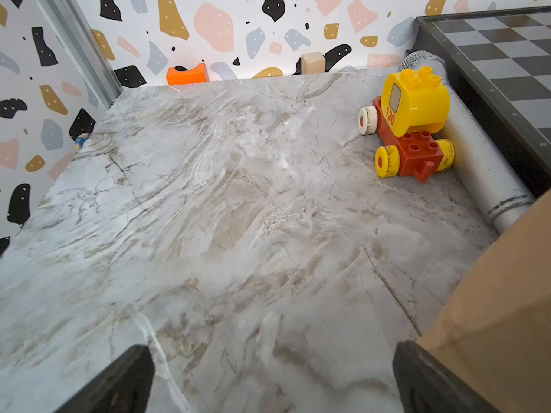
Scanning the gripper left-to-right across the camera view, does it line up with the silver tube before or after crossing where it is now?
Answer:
After.
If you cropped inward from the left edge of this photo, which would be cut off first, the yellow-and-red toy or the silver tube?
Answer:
The yellow-and-red toy.
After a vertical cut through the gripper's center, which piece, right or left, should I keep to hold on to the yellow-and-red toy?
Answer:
Right.
